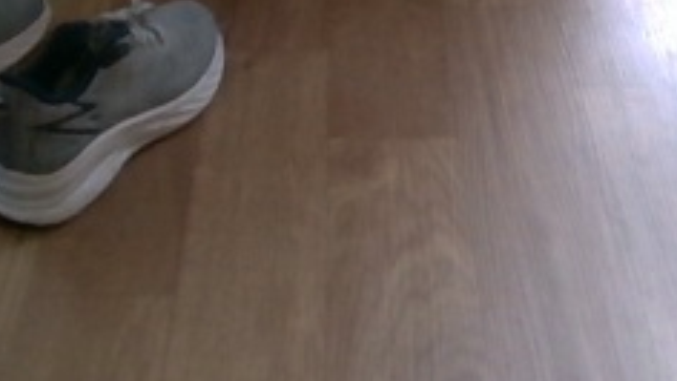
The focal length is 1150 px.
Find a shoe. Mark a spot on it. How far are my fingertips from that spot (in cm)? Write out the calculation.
Where the fingertips would meet: at (440, 312), depth ≈ 10.0 cm
Shoe: at (124, 78), depth ≈ 86.3 cm
Forward = object depth - fingertip depth = 86.3 - 10.0 = 76.3 cm
Right of the fingertips ≈ -17.8 cm
Down from the fingertips ≈ -0.6 cm
Distance = sqrt(forward^2 + right^2 + down^2) = sqrt(76.3^2 + (-17.8)^2 + (-0.6)^2) = 78.4 cm
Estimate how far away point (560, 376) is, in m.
0.727
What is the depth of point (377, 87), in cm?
100.0
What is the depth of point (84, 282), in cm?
79.7
